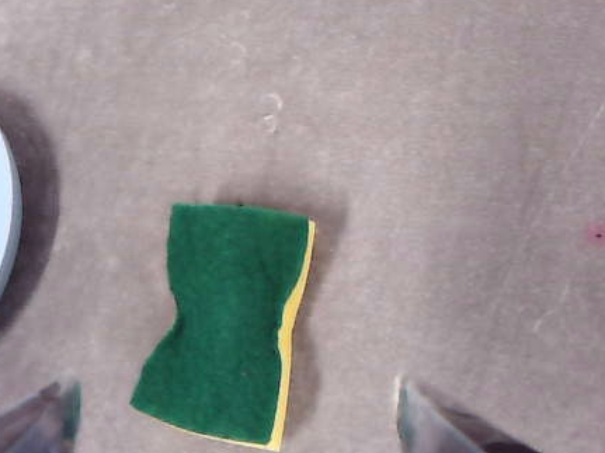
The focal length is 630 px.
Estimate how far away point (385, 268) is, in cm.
28.8
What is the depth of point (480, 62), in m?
0.295
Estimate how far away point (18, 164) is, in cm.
37.6
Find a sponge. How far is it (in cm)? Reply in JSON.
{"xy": [237, 406], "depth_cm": 26.1}
